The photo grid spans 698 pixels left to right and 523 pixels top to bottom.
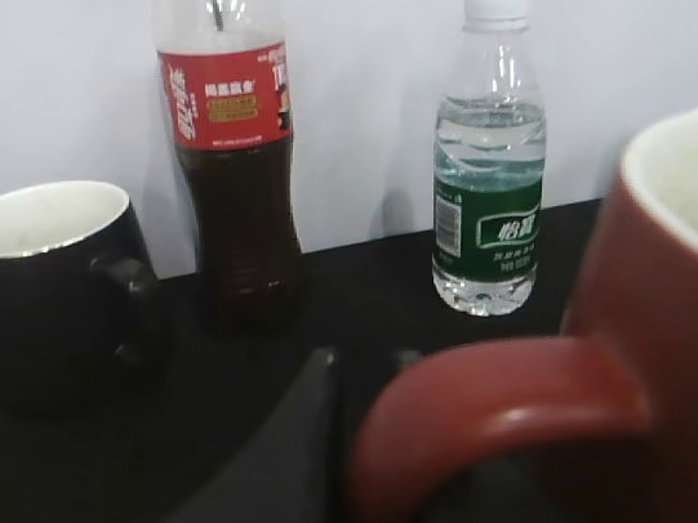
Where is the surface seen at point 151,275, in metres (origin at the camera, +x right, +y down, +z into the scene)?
(-0.089, 0.006, 0.287)

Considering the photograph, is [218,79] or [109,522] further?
[218,79]

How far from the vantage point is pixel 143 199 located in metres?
0.40

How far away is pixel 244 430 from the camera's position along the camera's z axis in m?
0.29

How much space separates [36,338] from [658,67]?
443 mm

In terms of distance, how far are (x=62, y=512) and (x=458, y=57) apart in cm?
27.4

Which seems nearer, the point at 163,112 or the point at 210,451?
the point at 210,451

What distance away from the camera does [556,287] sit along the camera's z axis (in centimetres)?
38.2

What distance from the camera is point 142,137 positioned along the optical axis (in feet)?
1.25

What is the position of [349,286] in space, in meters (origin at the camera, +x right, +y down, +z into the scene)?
(0.000, 0.016, 0.395)

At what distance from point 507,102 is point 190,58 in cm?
15.5

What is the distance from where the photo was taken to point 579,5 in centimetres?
42.3

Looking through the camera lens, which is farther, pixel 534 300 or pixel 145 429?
pixel 534 300

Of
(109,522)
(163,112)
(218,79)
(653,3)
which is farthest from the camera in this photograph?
(653,3)

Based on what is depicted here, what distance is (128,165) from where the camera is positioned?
0.39m

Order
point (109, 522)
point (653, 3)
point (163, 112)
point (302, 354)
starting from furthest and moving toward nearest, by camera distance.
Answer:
point (653, 3), point (163, 112), point (302, 354), point (109, 522)

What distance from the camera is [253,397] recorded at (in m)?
0.31

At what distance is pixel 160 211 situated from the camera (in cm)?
40.4

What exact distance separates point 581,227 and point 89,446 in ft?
1.11

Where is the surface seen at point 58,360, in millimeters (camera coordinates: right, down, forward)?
(-133, 45, 296)

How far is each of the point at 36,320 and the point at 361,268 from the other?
0.639ft

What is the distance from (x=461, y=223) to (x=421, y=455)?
10.70 inches

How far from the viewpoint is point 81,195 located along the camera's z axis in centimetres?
34.2
